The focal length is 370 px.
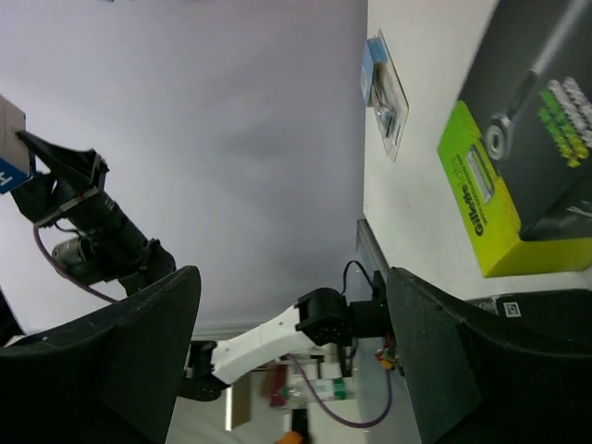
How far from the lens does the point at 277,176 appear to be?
80.7cm

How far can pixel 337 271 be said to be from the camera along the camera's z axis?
926 mm

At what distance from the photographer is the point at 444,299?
0.329 ft

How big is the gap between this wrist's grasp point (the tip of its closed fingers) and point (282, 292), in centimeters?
81.6

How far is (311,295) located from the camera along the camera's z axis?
2.042ft

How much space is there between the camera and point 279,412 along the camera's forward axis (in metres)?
2.930

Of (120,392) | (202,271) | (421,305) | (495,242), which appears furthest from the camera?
(202,271)

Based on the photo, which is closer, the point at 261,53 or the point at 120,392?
the point at 120,392

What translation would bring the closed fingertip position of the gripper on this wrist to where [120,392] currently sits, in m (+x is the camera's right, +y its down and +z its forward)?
(-0.037, 0.021, -0.066)

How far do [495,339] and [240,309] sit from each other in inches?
36.94

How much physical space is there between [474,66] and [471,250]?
18.0 centimetres

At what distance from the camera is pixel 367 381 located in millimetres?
896

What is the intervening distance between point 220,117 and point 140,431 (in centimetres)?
71.5

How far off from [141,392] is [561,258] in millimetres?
194

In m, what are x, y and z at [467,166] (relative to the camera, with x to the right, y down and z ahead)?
(0.100, -0.031, 0.209)

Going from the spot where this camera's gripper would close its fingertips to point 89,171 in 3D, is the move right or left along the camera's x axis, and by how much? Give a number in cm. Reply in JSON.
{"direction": "left", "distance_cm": 24.5}

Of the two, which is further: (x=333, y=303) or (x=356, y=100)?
(x=356, y=100)

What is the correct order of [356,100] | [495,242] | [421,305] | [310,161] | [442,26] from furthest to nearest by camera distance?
1. [310,161]
2. [356,100]
3. [442,26]
4. [495,242]
5. [421,305]

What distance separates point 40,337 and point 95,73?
77.2cm

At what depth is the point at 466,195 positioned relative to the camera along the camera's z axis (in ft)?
0.698

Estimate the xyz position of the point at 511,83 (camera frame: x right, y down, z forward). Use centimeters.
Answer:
(9.7, -6.1, 16.0)

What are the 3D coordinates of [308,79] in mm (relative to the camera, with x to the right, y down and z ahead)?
(28, -281, 720)

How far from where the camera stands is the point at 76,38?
67.2cm

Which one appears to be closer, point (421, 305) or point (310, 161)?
point (421, 305)

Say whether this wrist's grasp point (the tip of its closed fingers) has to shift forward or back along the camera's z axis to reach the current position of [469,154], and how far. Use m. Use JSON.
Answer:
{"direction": "forward", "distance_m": 0.056}

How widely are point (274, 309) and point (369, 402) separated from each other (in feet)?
1.076

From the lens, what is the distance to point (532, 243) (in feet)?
0.537
